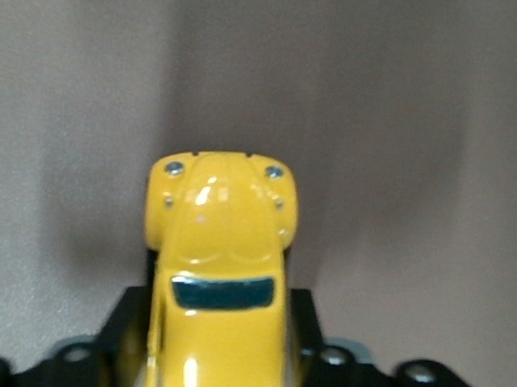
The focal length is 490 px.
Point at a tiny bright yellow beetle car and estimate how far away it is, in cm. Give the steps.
Position in the image: (221, 211)
Edge pixels: (153, 293), (285, 296)
Apparent span = √((285 - 153)² + (296 - 293)²) = 132 px
Actual span ≈ 3.7 cm
Distance from the camera = focal length · actual span / apparent span = 490 · 3.7 / 132 = 13.7 cm
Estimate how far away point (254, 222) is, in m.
0.140
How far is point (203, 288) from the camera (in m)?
0.135
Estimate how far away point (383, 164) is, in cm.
17.4
